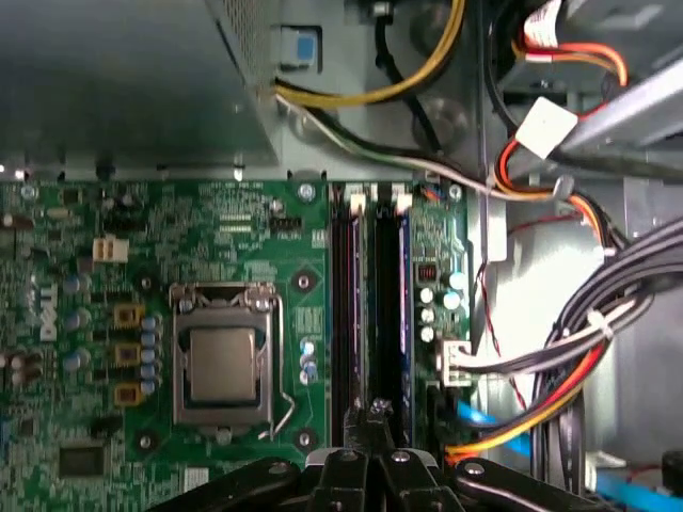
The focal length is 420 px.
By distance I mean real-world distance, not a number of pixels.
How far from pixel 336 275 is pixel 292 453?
88mm

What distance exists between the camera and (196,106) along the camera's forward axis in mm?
138

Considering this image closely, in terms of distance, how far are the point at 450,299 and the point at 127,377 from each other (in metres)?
0.157

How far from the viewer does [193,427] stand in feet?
0.652

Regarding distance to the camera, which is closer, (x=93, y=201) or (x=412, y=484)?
(x=412, y=484)

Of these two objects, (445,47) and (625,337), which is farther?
(625,337)

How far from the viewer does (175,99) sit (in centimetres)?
13.3

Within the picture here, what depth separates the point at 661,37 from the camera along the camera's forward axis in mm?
167

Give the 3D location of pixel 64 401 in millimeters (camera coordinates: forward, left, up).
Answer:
(198, 131, -66)

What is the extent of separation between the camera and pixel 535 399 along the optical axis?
165 mm

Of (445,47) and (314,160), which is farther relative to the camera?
(314,160)

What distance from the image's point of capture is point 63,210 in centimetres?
20.0

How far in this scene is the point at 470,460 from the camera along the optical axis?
0.100 meters

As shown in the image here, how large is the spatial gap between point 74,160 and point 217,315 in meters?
0.101

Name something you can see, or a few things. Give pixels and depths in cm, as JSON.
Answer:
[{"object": "grey metal power-supply box", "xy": [129, 75], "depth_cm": 11.5}, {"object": "silver processor socket", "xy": [222, 364], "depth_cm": 19.6}]

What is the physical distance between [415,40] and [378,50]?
2.1cm

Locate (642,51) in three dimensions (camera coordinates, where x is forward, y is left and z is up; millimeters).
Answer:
(177, -128, 89)

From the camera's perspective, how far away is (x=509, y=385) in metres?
0.211
